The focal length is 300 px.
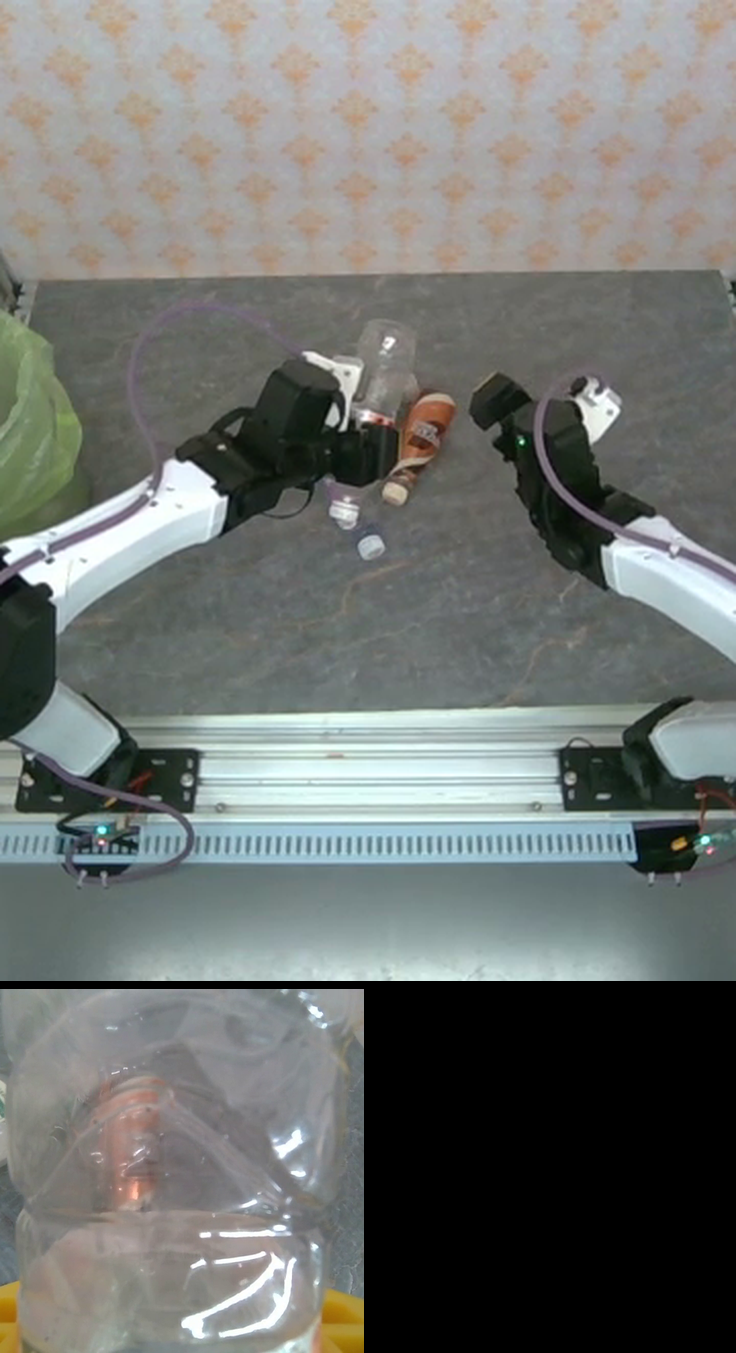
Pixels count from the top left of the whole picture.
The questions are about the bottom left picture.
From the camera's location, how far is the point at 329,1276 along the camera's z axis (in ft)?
1.08

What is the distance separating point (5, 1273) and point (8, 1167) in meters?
0.09

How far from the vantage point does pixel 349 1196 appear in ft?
1.28

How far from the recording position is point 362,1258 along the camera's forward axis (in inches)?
14.10

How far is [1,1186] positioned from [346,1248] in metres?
0.37

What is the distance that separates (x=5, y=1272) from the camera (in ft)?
0.71

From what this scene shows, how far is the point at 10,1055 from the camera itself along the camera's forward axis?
28.7cm

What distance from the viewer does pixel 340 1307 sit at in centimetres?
7.0

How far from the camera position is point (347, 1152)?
0.42m

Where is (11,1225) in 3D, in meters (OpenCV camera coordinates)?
(-0.137, 0.044, 0.229)

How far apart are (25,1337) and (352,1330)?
63mm

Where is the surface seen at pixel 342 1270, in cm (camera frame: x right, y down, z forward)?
(17.6, 11.0, 34.0)

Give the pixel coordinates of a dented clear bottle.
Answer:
(172,1186)

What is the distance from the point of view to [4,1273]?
0.705 feet
